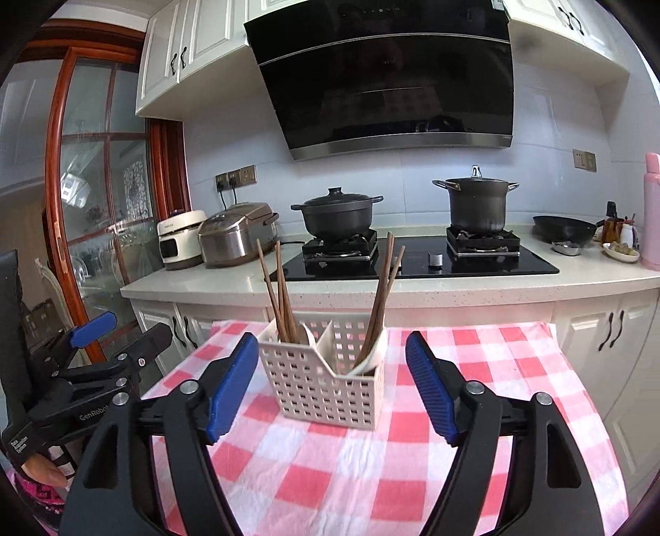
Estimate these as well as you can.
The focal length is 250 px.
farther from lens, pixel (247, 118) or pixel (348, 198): pixel (247, 118)
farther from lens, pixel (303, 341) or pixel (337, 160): pixel (337, 160)
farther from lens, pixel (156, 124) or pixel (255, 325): pixel (156, 124)
